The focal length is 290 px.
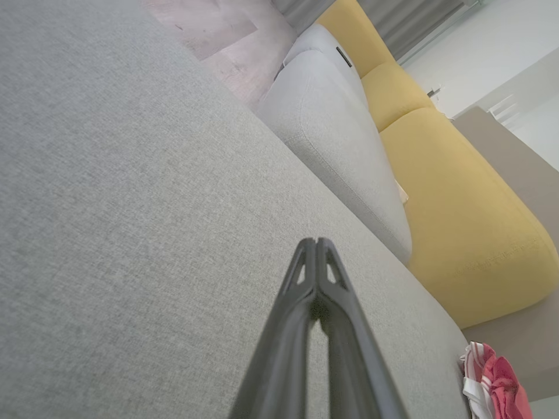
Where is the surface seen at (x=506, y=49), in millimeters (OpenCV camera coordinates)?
(1561, -1121, 1788)

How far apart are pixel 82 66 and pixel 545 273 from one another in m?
1.04

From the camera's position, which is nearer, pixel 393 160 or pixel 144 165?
pixel 144 165

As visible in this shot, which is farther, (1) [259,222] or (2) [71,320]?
(1) [259,222]

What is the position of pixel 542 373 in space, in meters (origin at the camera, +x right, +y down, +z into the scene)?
(0.744, 0.466, 0.677)

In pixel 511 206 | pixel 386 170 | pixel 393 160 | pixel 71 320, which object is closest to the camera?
pixel 71 320

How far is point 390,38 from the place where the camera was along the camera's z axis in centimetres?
319.3

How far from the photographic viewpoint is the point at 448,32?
8.929 feet

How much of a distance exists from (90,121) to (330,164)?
1.722 ft

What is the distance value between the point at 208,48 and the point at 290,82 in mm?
561

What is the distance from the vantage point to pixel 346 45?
2.54 meters

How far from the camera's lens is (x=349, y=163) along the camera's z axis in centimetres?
70.7

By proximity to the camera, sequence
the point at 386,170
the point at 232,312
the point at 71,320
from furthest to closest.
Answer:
the point at 386,170 → the point at 232,312 → the point at 71,320

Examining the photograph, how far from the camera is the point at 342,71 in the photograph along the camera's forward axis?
1.55 m

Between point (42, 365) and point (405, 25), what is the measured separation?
396.9 cm

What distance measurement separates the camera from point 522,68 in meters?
1.54

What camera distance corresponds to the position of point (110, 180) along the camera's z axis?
18.4 cm

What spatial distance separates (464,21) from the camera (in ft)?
8.63

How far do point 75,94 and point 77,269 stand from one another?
0.403 ft

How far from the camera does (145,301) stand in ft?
0.53

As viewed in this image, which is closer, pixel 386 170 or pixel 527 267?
pixel 527 267

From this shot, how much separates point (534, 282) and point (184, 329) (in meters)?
0.96

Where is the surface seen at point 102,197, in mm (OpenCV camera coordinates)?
(-101, -7, 175)
